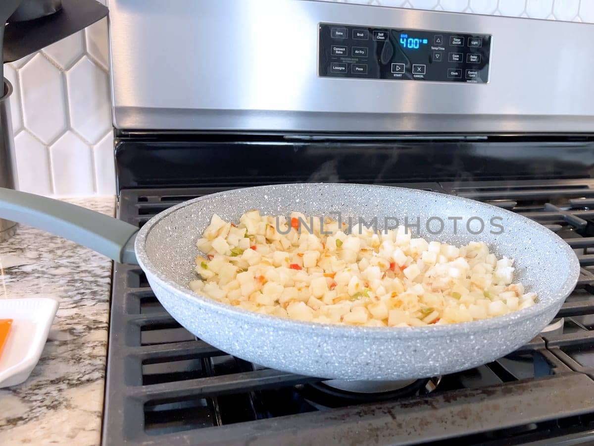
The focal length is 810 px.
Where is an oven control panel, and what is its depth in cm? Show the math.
Pixel: (402, 53)
Opposite edges: (319, 48), (489, 59)
Span in pixels = √((489 - 319)² + (59 - 48)²) = 170 px
Physical span ≈ 21.1 cm
Depth = focal length × physical span / span in pixels = 810 × 21.1 / 170 = 100.5 cm
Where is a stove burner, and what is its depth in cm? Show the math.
Pixel: (363, 390)
Opposite edges: (301, 395), (437, 386)
Span in pixels = √((437 - 301)² + (395 - 386)²) = 136 px
Physical span ≈ 11.0 cm
Depth = focal length × physical span / span in pixels = 810 × 11.0 / 136 = 65.5 cm
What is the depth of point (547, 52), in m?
1.071
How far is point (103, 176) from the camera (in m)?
1.025
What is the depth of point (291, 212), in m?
0.818
